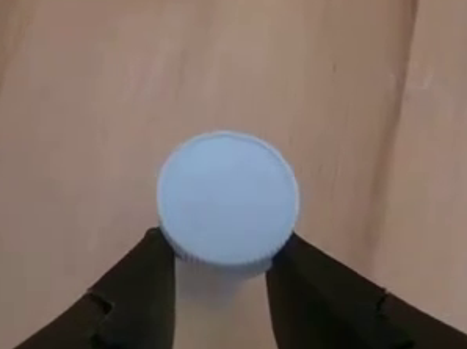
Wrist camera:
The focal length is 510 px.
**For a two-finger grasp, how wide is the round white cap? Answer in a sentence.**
My estimate is 2.5 centimeters.

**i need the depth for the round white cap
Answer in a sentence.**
It's about 9.1 centimeters away.

